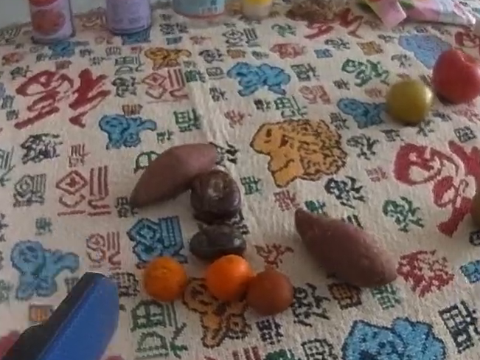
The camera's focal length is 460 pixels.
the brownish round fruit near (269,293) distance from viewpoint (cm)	29.9
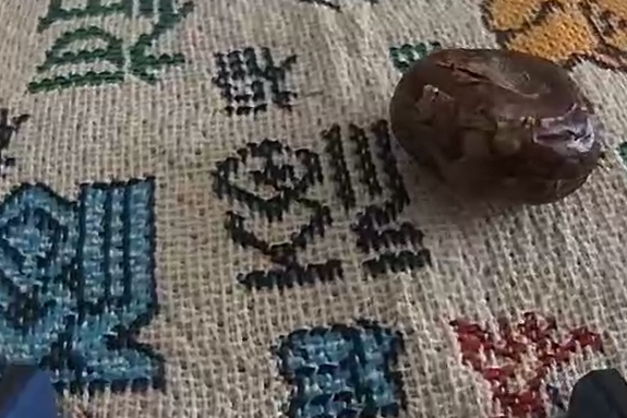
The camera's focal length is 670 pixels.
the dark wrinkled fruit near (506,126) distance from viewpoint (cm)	12.0
